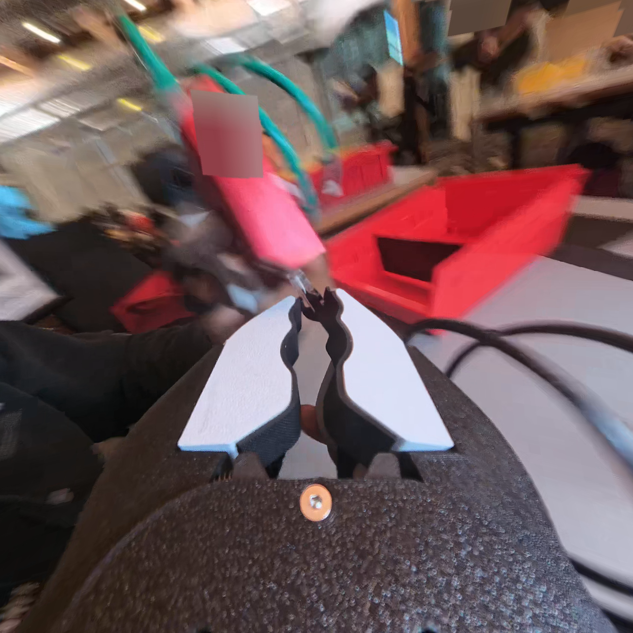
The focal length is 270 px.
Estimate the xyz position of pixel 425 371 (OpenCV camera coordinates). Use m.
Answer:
(0.034, 0.017, 0.084)

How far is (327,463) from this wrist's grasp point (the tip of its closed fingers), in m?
0.185

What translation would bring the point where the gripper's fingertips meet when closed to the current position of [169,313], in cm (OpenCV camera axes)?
(-42.4, 0.0, 62.4)

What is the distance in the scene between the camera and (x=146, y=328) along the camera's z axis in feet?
2.620

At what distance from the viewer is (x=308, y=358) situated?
1.261 ft

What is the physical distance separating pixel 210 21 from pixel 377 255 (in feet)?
18.559

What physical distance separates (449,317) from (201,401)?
31.5 centimetres

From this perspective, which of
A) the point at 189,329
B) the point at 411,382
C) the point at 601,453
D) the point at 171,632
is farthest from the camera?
the point at 189,329

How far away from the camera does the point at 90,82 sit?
3946 millimetres

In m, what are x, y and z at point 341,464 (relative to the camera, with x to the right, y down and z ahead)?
(0.022, 0.131, 0.234)

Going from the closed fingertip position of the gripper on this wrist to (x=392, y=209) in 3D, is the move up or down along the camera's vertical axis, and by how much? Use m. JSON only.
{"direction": "up", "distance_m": 0.181}

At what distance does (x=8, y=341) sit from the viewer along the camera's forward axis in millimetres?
284

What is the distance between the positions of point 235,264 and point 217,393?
80 mm

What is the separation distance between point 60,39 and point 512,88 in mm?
5475

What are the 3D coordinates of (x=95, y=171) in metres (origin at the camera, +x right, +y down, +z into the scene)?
(-3.986, -2.613, 4.789)

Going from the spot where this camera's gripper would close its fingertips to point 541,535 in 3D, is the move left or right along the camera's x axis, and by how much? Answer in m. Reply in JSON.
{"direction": "right", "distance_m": 0.042}

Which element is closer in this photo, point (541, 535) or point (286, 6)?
point (541, 535)

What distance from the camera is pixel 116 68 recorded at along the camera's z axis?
12.804 feet

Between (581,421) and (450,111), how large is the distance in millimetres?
5829

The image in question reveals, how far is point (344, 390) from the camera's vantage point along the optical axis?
77 mm

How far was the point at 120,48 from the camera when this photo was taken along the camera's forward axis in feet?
12.301

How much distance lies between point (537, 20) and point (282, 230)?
3840 mm

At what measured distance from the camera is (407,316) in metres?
0.329

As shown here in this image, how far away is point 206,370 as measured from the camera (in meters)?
0.084

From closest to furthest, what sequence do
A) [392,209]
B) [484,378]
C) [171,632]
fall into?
[171,632] < [484,378] < [392,209]

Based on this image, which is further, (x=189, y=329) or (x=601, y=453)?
(x=189, y=329)
